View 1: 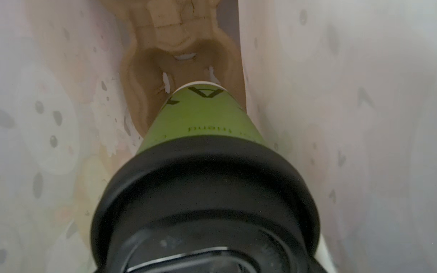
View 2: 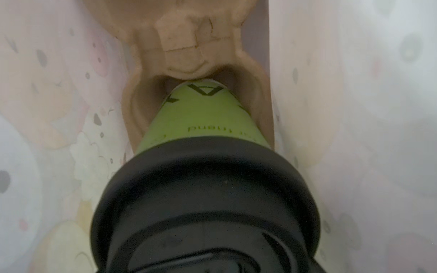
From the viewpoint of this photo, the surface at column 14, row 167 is 0.085 metres away.
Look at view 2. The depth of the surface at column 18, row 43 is 0.091 metres.
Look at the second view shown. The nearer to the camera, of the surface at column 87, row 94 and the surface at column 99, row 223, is the surface at column 99, row 223.
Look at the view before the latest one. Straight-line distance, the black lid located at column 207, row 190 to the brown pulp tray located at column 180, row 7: 0.157 metres.
